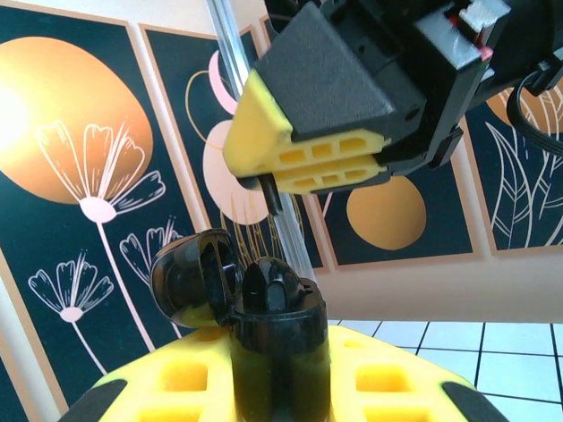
The black earbud @ [268, 285] — depth (cm)? Answer: Its depth is about 7.0 cm.
Measure the black earbud @ [268, 285] to the black charging case @ [279, 355], straight line. In cm, please. Answer: Somewhere around 1.3 cm.
Along the viewing direction, how far away is the black charging case @ [279, 355] (cm)? Answer: The camera is 6.3 cm from the black charging case @ [279, 355].
In three-dimensional space, how far apart are the spot at [397, 184] and the spot at [136, 105] (cm)? Answer: It comes to 54.2 cm.
Tell me the distance from the viewpoint to the spot at [28, 204]. In cm, please. Answer: Roughly 48.0 cm from the viewpoint.
Of the spot at [258, 215] and the spot at [484, 257], which one is farther from the camera? Answer: the spot at [258, 215]
Which of the spot at [397, 184] and the spot at [136, 105] is the camera farther from? Answer: The spot at [397, 184] is farther.
Give the 3D distance separating the spot at [368, 274] and the spot at [484, 257]. In cm, please. Answer: Roughly 25.3 cm.
